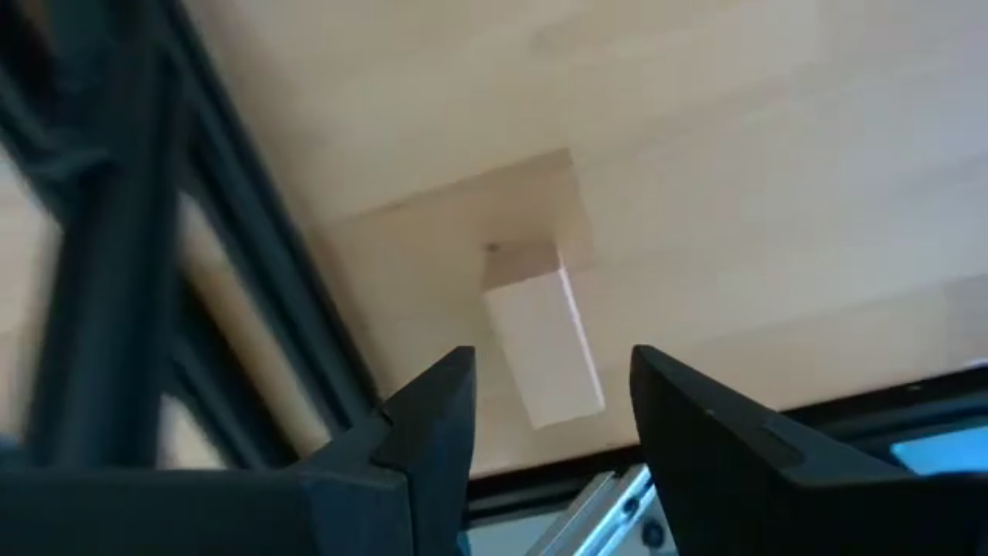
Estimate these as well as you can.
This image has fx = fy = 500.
the tan block at (544,343) z distance from camera:
18.8 centimeters.
